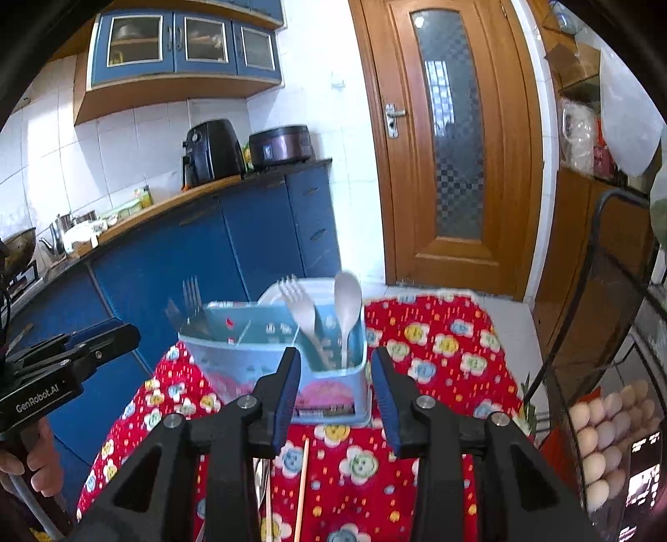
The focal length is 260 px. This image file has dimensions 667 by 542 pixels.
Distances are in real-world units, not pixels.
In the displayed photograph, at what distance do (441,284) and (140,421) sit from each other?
1.487 m

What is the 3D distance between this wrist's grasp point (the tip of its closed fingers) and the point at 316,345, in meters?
0.132

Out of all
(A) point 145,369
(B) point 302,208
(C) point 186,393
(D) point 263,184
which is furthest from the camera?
(B) point 302,208

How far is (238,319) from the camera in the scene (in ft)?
0.916

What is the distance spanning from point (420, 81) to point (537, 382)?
1.294 meters

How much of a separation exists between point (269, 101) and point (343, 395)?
5.412ft

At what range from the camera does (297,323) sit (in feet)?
0.876

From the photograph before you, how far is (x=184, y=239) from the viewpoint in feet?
2.117

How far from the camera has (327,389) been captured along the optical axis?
230 millimetres

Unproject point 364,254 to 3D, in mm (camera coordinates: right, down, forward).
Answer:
(184, -216, 1553)

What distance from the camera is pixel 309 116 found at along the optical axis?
1201 millimetres

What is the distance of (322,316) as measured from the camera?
258mm

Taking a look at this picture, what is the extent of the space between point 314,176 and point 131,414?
1.257 m

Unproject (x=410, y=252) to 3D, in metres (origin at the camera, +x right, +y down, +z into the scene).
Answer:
(0.435, -0.211, 1.406)

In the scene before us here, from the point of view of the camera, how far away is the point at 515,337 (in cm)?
101.9

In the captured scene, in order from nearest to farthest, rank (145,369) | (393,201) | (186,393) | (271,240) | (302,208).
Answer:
(186,393), (145,369), (271,240), (302,208), (393,201)

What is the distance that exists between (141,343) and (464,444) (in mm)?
754

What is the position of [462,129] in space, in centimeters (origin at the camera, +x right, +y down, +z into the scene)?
(61.4, -76.9, 93.3)

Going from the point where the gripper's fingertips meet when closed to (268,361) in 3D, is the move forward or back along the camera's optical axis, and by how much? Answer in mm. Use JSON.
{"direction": "forward", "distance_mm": 85}

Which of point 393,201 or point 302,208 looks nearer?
point 302,208

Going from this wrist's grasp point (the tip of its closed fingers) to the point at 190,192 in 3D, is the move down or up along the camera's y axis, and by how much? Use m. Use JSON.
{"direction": "up", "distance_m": 0.318}

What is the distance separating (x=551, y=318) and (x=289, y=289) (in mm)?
1142

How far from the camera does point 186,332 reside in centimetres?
24.4

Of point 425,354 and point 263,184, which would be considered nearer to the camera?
point 425,354

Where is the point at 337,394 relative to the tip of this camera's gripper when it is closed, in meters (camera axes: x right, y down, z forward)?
(0.001, 0.066, 0.106)

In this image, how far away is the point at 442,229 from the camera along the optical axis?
125.9cm
